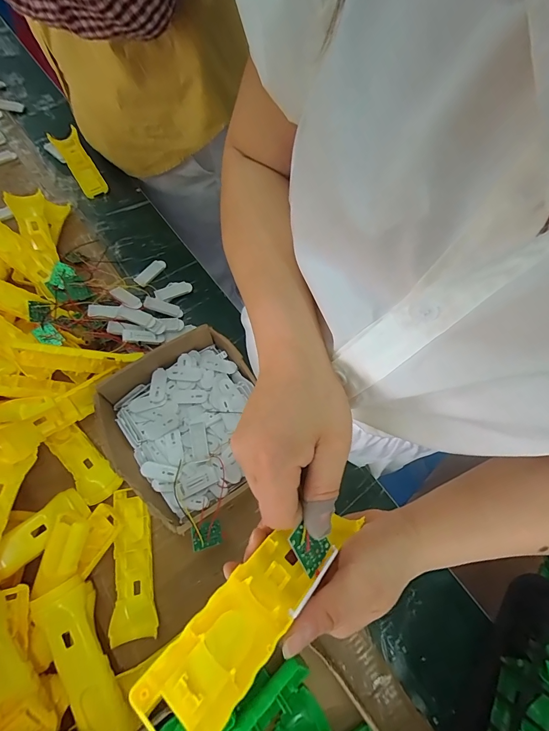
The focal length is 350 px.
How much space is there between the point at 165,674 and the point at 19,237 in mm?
588

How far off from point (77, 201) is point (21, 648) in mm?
659

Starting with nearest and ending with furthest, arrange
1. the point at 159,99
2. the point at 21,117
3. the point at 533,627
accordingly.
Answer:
the point at 533,627, the point at 159,99, the point at 21,117

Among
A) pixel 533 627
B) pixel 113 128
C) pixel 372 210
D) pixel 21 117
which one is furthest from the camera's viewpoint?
pixel 21 117

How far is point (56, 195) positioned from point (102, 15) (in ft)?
1.142

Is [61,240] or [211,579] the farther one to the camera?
[61,240]

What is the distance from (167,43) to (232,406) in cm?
47.6

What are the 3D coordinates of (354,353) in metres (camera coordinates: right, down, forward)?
(0.049, -0.007, 0.215)

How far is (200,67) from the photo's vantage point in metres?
0.486

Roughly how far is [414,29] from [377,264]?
9.5 centimetres

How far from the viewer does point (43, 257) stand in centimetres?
54.0

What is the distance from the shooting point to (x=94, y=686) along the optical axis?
35.6cm

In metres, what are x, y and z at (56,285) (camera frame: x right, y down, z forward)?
(-0.328, -0.120, 0.525)

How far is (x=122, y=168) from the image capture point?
66.6cm

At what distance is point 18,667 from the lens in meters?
0.345

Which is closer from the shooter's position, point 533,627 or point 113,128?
point 533,627

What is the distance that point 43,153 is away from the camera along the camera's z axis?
2.277ft

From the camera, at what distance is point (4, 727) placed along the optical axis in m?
0.326

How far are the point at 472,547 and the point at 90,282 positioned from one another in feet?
1.883

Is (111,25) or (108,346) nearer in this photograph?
(111,25)

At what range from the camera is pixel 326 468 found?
203 mm

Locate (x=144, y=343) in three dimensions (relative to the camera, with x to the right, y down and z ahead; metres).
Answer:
(-0.191, -0.032, 0.513)

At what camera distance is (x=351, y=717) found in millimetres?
379
